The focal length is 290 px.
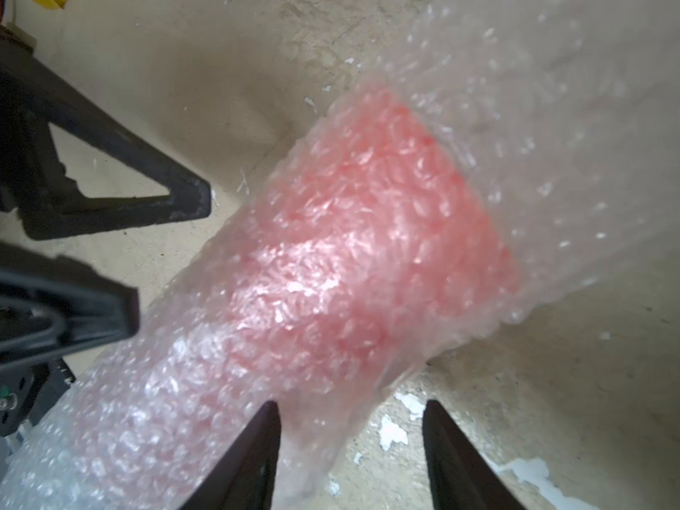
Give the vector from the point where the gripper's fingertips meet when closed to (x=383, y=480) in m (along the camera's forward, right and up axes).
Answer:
(0.056, 0.019, -0.061)

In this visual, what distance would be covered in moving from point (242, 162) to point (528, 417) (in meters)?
0.210

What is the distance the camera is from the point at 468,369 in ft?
0.456

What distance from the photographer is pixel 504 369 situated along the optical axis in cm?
13.4

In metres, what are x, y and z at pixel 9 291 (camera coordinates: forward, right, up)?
(0.070, -0.077, -0.008)

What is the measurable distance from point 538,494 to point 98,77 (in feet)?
1.340

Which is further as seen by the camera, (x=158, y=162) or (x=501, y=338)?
(x=501, y=338)

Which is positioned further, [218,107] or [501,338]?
[218,107]

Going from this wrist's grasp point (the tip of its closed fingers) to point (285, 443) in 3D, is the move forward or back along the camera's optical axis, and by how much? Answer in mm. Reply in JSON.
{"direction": "forward", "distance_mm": 22}

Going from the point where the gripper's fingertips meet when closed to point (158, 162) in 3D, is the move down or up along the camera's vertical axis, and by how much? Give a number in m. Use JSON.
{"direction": "up", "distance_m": 0.082}

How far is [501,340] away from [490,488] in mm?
88

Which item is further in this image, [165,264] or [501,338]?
[165,264]

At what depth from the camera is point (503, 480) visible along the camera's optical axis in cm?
13.1

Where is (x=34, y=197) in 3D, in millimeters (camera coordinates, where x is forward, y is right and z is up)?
(115, -118, 21)

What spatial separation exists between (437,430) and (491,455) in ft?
0.266

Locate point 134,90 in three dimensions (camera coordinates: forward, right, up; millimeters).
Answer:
(239, -167, 125)

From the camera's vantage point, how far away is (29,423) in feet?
0.836

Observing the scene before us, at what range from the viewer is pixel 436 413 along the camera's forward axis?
85mm

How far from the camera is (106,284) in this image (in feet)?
0.237

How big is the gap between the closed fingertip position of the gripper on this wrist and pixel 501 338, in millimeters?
85

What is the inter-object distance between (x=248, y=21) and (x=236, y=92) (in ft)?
0.154

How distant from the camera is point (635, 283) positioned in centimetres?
11.8

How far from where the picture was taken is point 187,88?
0.714 ft

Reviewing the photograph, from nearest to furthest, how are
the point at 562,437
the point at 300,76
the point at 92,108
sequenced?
1. the point at 92,108
2. the point at 562,437
3. the point at 300,76

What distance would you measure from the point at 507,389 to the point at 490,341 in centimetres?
2.1

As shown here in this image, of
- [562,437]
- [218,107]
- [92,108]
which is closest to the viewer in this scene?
[92,108]

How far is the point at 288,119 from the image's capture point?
7.24 inches
